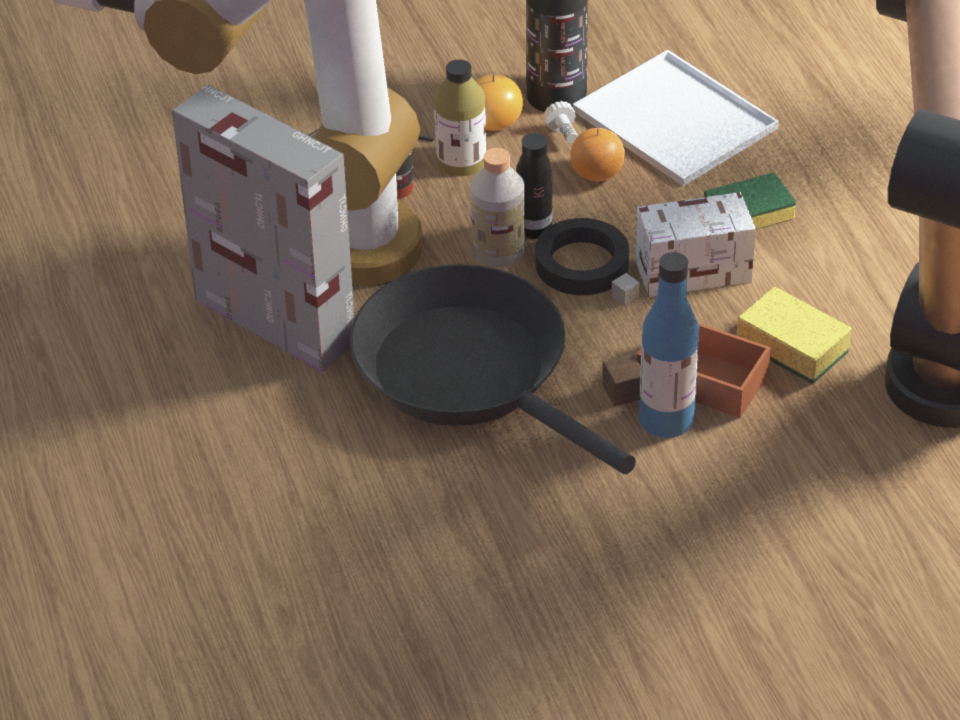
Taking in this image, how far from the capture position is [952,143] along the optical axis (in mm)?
2580

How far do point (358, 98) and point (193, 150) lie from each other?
0.627ft

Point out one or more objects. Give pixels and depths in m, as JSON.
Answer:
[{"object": "box", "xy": [266, 225], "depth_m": 2.855}]

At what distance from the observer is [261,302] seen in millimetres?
2950

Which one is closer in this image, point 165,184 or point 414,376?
point 414,376

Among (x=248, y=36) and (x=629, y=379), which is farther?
(x=248, y=36)

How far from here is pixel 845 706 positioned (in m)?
2.60

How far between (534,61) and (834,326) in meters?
0.56

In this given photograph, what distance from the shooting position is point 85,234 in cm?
312.6

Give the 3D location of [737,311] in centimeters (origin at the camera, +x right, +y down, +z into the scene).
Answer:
(29.5, -5.6, 301.2)

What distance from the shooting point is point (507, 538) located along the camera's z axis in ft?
9.07

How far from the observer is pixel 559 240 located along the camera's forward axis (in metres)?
3.09

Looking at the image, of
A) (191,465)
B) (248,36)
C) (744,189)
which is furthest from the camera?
(248,36)

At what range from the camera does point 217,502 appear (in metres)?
2.81

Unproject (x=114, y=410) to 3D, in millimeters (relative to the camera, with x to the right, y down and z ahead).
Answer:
(-405, 56, 2912)

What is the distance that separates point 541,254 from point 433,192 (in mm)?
193

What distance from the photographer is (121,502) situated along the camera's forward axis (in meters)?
2.81

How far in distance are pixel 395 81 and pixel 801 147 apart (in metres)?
0.52
